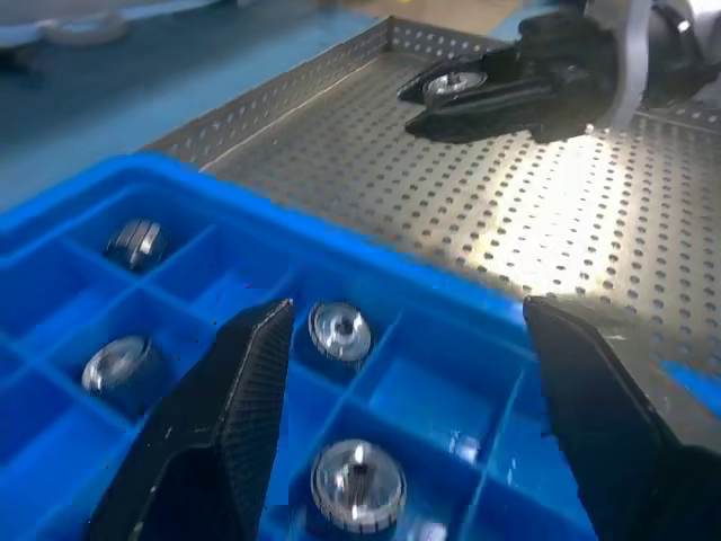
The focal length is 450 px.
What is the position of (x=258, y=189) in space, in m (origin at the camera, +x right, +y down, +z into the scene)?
(-0.079, -0.065, 0.340)

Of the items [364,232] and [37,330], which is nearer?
[37,330]

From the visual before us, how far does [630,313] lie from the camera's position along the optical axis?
258mm

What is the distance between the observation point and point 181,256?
0.731 feet

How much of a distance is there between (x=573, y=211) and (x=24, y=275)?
0.349 metres

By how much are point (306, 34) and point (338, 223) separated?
400mm

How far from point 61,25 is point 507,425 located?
2.182 feet

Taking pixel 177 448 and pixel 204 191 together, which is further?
pixel 204 191

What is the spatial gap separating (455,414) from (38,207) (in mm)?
219

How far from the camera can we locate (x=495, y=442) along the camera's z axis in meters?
0.168

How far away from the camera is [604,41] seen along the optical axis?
215 millimetres

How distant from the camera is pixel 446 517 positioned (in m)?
0.165

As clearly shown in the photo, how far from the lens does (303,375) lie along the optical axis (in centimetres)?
17.9

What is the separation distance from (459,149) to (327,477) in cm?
31.2

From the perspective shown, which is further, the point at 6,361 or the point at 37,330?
the point at 37,330

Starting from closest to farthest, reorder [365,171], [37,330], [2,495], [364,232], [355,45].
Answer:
[2,495] < [37,330] < [364,232] < [365,171] < [355,45]

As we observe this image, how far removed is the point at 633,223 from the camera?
12.56 inches

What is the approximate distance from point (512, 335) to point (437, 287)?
35 mm

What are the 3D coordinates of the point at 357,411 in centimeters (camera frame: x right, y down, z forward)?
(-0.1, 5.4, 17.2)

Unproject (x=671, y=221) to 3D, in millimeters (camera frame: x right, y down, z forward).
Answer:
(231, -40, 323)

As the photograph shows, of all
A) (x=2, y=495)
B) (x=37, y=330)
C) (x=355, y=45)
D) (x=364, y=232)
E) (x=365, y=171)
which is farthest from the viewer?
(x=355, y=45)

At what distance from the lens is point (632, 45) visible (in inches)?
8.17

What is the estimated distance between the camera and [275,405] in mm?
88
